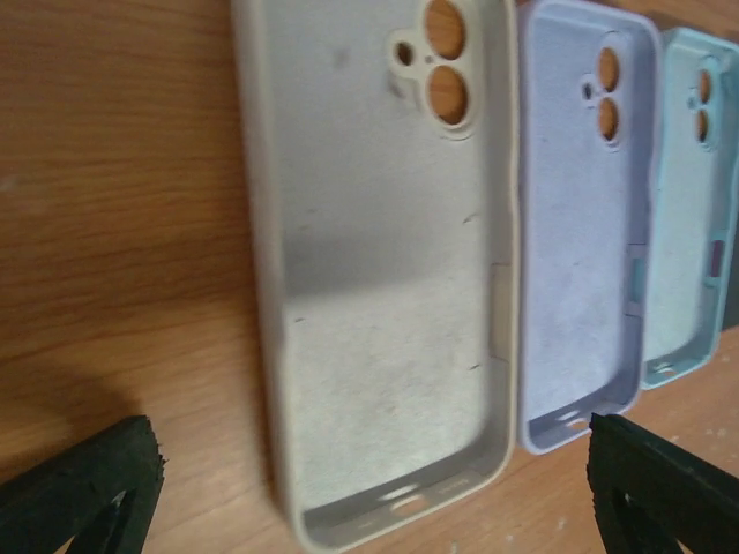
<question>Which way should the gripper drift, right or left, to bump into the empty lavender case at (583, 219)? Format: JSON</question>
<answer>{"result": "right"}</answer>
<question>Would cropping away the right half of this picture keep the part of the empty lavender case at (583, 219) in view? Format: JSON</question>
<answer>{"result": "no"}</answer>
